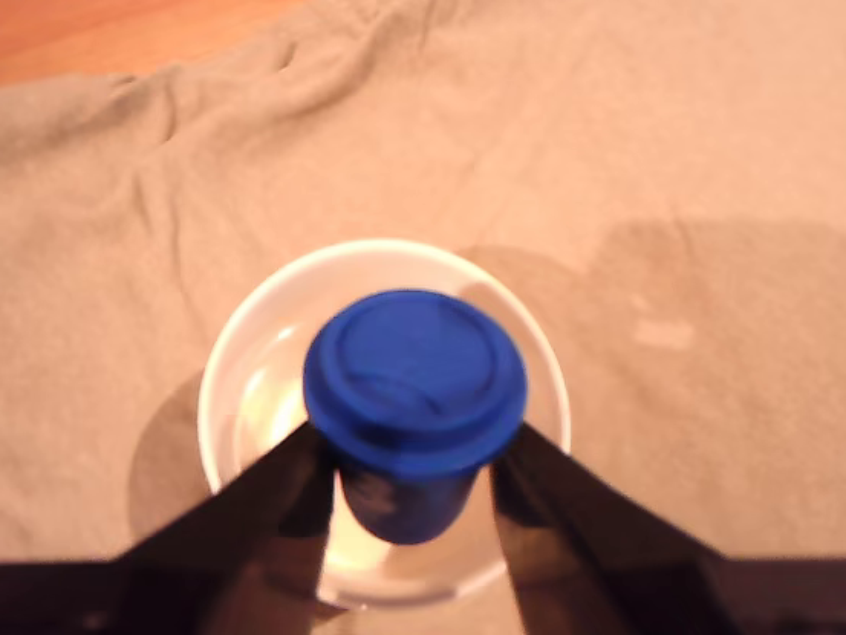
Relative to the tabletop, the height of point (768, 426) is 0.0 centimeters.
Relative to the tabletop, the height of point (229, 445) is 7.2 centimeters.
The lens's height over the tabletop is 22.7 centimeters.
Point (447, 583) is 8.3 centimeters above the tabletop.
